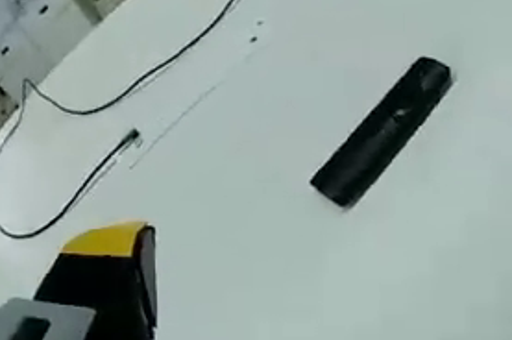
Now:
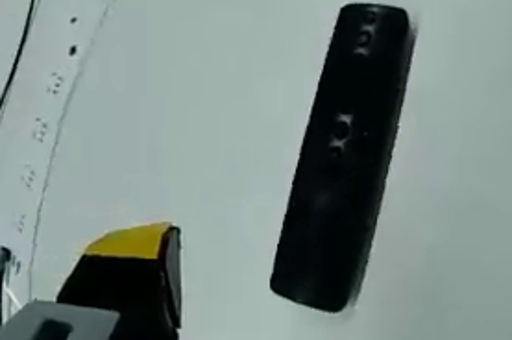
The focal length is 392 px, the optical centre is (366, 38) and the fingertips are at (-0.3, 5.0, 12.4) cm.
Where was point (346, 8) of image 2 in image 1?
[420, 58]
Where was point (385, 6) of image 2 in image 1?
[441, 63]
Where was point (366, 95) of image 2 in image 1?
[414, 104]
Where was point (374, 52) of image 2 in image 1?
[426, 85]
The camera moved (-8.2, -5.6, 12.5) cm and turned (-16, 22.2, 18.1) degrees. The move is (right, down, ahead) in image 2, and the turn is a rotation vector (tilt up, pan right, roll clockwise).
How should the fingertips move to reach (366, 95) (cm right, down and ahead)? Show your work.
Match in image 1: (414, 104)
Lens distortion: small
Corrected for the turn = (414, 104) rotated by (16, -22.2, -18.1) degrees = (262, 1)
Disparity in x = 262 − 366 = -104 px
Pixels from centre = 262 − 366 = -104 px
Depth = (focal length × move right − pixels from centre × move ahead) ÷ disparity = (392 × (-8.2) − (-104) × 12.5) ÷ (-104) = (-3214.4 − (-1300)) ÷ (-104) = -1914.4 ÷ (-104) = 18.4 cm
Right of the camera = (x − centre x) × depth ÷ focal length = (366 − 366) × 18.4 ÷ 392 = 0.0 cm
Down from the camera = (y − centre y) × depth ÷ focal length = (95 − 38) × 18.4 ÷ 392 = 2.7 cm
From the fingertips = (right, down, depth) − fingertips = (0.0, 2.7, 18.4) − (-0.3, 5.0, 12.4) = (0.3, -2.3, 6.0) cm
Between the fingers? no
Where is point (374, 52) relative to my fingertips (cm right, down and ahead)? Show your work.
Match in image 1: (426, 85)
Lens distortion: small
Corrected for the turn = (426, 85) rotated by (16, -22.2, -18.1) degrees = (268, -22)
Disparity in x = 268 − 374 = -106 px
Pixels from centre = 268 − 366 = -98 px
Depth = (focal length × move right − pixels from centre × move ahead) ÷ disparity = (392 × (-8.2) − (-98) × 12.5) ÷ (-106) = (-3214.4 − (-1225)) ÷ (-106) = -1989.4 ÷ (-106) = 18.8 cm
Right of the camera = (x − centre x) × depth ÷ focal length = (374 − 366) × 18.8 ÷ 392 = 0.4 cm
Down from the camera = (y − centre y) × depth ÷ focal length = (52 − 38) × 18.8 ÷ 392 = 0.7 cm
From the fingertips = (right, down, depth) − fingertips = (0.4, 0.7, 18.8) − (-0.3, 5.0, 12.4) = (0.7, -4.3, 6.4) cm
Between the fingers? no
